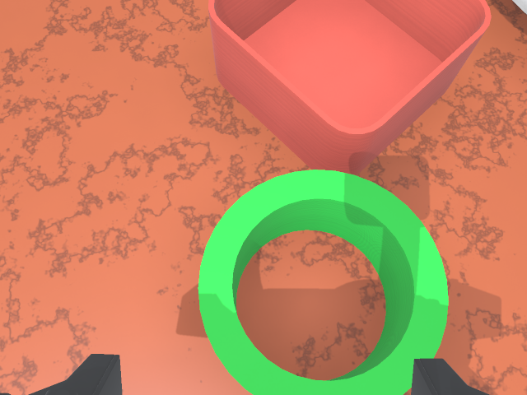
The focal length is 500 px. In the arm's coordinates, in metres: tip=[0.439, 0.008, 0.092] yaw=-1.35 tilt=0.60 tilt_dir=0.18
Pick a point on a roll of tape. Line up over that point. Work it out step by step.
Roll of tape: at (358, 225)
Going straight down, the gripper lands at: (262, 382)
Offset right in the image ~ 0.046 m
Offset up in the image ~ 0.071 m
Image right, in the arm's axes = (cos(yaw), sin(yaw)) = (cos(-1.35), sin(-1.35)) = (0.219, -0.976)
Image up, in the arm's axes = (-sin(yaw), cos(yaw)) = (0.976, 0.219)
Move = offset right * image right + offset up * image up = 0.046 * (0.219, -0.976) + 0.071 * (0.976, 0.219) = (0.079, -0.029) m
New position = tip + move = (0.439, 0.008) + (0.079, -0.029) = (0.518, -0.021) m
Length of the move = sqrt(0.079**2 + (-0.029)**2) = 0.084 m
Lined up already (within 0.02 m)? 0.084 >= 0.02, so no
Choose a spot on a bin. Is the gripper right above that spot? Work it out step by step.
Bin: at (342, 68)
Going straight down, the gripper lands at: (262, 382)
Offset right in the image ~ 0.048 m
Offset up in the image ~ 0.177 m
Image right, in the arm's axes = (cos(yaw), sin(yaw)) = (cos(-1.35), sin(-1.35)) = (0.219, -0.976)
Image up, in the arm's axes = (-sin(yaw), cos(yaw)) = (0.976, 0.219)
Move = offset right * image right + offset up * image up = 0.048 * (0.219, -0.976) + 0.177 * (0.976, 0.219) = (0.183, -0.008) m
New position = tip + move = (0.439, 0.008) + (0.183, -0.008) = (0.622, 0.000) m
Length of the move = sqrt(0.183**2 + (-0.008)**2) = 0.183 m
Lined up (within 0.02 m)? 0.183 >= 0.02, so no
